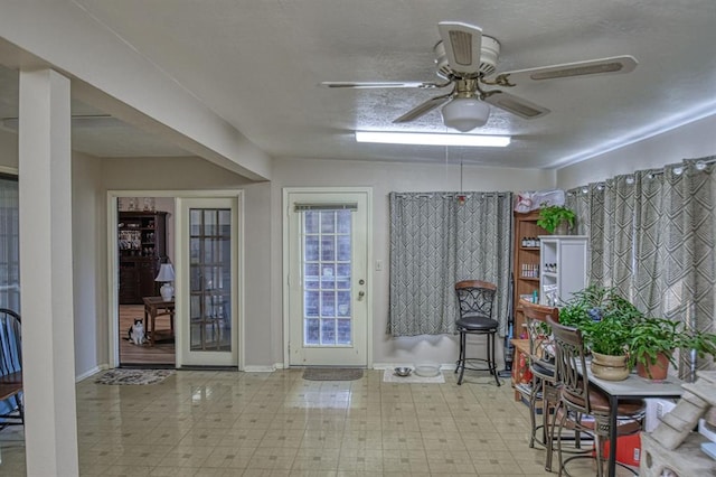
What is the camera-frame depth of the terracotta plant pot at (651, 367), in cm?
270.9
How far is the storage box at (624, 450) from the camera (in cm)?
312.9
